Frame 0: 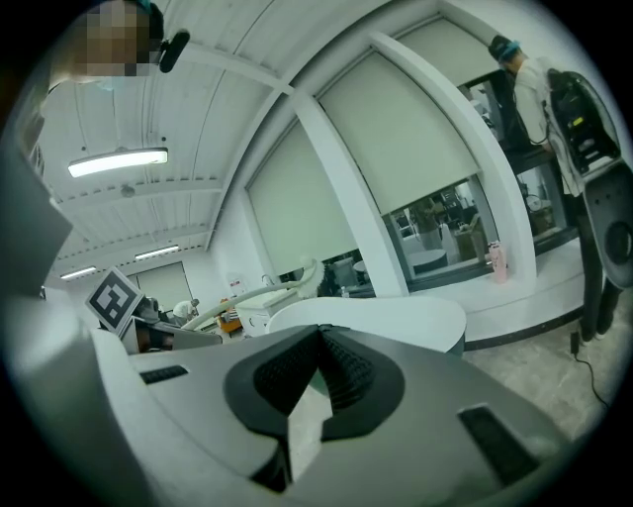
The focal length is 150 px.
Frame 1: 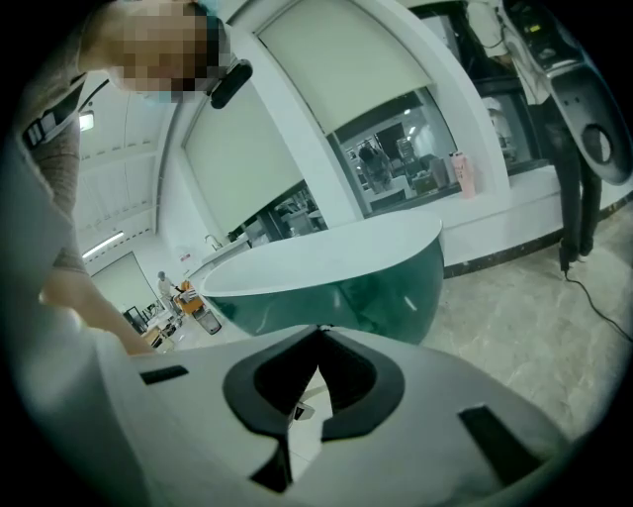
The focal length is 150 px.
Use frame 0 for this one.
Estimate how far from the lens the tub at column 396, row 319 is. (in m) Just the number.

0.92

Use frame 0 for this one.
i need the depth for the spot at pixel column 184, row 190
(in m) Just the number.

1.78

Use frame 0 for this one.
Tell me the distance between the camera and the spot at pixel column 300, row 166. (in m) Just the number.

1.49

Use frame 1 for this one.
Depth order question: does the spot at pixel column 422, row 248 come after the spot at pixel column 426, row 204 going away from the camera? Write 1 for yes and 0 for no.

0

